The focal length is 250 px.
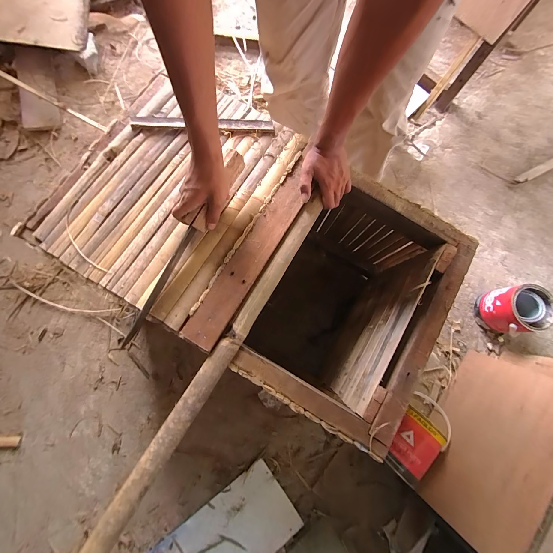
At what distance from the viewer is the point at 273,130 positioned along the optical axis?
1.748 feet

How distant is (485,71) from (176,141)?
149.5cm

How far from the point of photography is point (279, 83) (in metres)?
0.60

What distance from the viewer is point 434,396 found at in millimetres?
833

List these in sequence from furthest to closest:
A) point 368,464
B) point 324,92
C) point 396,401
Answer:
point 368,464 > point 324,92 > point 396,401

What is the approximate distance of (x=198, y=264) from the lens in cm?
47.7

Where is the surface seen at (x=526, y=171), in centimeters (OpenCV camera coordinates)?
(102.9, -43.0, 102.8)

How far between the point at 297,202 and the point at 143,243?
0.993ft

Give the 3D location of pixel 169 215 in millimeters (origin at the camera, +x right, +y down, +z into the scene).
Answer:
(-205, -118, 490)

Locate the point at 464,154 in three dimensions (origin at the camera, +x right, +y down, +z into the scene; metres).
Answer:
(0.802, -0.519, 1.066)

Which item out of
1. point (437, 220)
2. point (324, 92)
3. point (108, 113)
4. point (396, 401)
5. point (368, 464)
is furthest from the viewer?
point (108, 113)

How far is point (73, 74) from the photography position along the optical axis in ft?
3.40

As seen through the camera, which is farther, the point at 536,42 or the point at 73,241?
the point at 536,42

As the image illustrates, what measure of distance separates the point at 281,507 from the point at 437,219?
0.91m

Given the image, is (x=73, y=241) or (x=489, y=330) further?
(x=489, y=330)

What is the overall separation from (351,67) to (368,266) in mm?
610

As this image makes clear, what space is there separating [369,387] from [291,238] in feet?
1.02

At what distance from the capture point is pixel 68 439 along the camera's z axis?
0.81 m

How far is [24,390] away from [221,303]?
0.88 metres

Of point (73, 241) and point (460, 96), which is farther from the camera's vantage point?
point (460, 96)

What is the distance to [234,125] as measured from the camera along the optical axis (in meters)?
0.53

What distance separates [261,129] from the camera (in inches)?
20.96

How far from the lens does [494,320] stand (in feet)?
2.80
